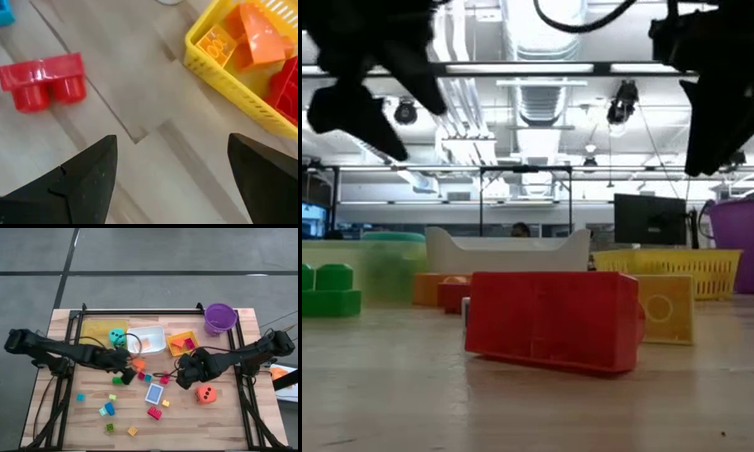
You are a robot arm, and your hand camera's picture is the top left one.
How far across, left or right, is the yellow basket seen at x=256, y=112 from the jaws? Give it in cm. Right by 8.5 cm
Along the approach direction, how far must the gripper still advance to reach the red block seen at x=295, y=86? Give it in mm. About 118 mm
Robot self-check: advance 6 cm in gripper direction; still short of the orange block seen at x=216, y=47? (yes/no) Yes
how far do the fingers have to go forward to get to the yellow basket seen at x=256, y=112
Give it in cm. About 11.7 cm
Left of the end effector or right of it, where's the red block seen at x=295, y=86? Right
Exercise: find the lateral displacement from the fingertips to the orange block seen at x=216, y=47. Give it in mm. Right by 47 mm
